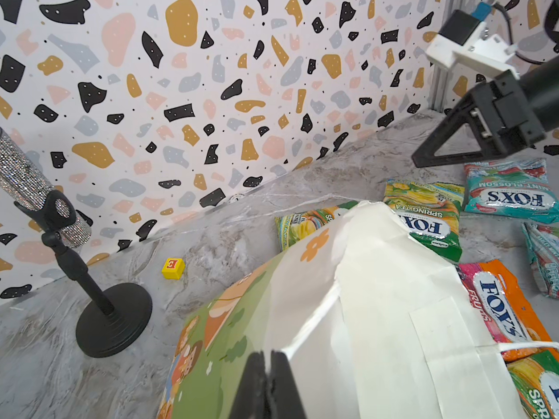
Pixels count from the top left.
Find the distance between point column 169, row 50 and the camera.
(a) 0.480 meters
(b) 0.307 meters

(a)

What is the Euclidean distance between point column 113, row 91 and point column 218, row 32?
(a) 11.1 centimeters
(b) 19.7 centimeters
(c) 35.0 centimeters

(b)

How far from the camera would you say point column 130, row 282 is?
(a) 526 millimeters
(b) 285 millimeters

(a)

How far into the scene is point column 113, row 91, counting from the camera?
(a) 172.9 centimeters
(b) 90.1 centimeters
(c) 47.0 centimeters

(c)

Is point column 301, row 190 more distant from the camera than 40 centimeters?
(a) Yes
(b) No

(a)

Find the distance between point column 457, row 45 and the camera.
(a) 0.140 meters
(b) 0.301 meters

(b)

